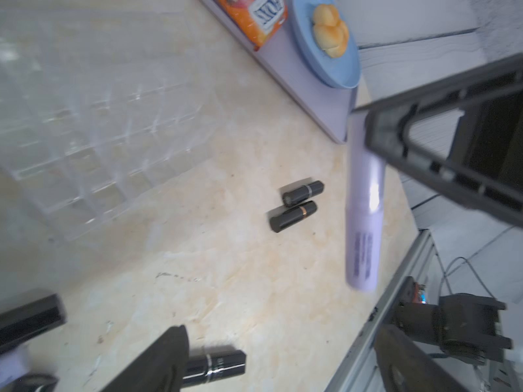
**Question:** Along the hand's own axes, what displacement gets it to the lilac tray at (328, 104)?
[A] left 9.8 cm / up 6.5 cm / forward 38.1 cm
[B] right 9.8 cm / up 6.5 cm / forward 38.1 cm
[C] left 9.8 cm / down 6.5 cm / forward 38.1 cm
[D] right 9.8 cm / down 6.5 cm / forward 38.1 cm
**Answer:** B

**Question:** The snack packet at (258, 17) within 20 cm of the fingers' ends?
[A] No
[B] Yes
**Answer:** A

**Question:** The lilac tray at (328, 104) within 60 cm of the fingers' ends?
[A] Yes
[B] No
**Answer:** A

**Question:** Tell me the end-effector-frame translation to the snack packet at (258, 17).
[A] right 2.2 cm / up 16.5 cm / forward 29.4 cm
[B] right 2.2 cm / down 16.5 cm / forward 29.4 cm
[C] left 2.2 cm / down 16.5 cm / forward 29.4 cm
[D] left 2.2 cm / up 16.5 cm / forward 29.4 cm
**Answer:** D

